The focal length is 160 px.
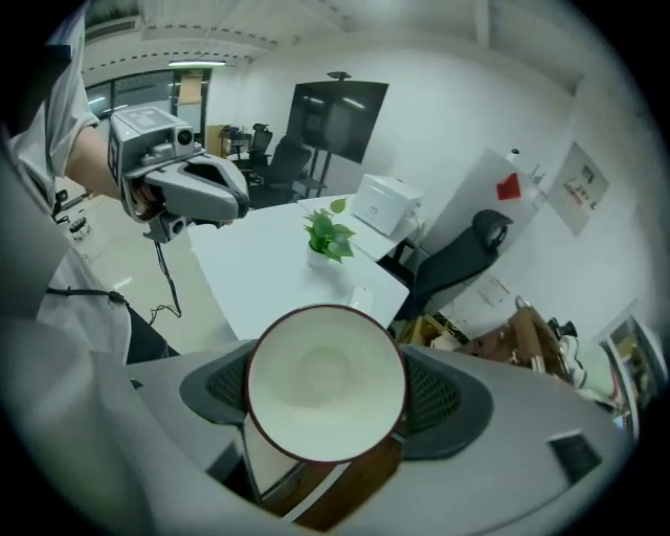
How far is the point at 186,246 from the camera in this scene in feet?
4.51

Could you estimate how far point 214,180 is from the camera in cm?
13.6

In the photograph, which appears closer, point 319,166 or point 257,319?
point 257,319

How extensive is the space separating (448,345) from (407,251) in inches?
44.15

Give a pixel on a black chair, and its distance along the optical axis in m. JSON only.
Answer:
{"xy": [461, 257], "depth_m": 0.672}

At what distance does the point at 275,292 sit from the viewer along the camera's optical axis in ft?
1.53

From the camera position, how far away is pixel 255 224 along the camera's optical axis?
665mm

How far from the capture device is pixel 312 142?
1.42m

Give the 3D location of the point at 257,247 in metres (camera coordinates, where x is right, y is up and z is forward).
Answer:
(-0.289, 0.072, 0.571)

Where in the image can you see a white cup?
(327, 382)

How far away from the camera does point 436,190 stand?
1272mm

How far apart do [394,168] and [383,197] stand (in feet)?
3.34

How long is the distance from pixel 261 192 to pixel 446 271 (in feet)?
6.00

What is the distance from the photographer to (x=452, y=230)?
0.91 meters

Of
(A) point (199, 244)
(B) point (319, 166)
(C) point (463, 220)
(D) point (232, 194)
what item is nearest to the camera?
(D) point (232, 194)

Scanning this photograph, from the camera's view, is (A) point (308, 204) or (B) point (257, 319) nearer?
(B) point (257, 319)

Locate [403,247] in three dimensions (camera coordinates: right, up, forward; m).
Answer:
(0.546, 0.143, 1.144)

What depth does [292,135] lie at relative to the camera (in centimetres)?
143.2

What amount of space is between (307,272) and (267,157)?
266.3cm
